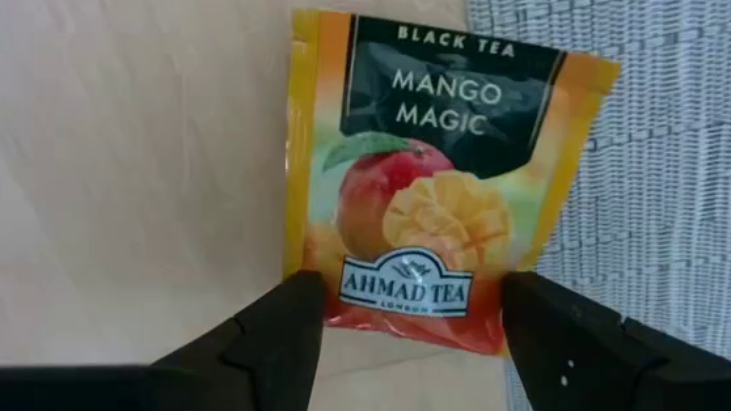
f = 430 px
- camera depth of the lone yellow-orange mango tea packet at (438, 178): 3.6 inches
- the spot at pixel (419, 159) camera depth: 3.6 inches
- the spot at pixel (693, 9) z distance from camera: 3.7 inches
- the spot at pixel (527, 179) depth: 3.6 inches
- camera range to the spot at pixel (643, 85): 4.0 inches
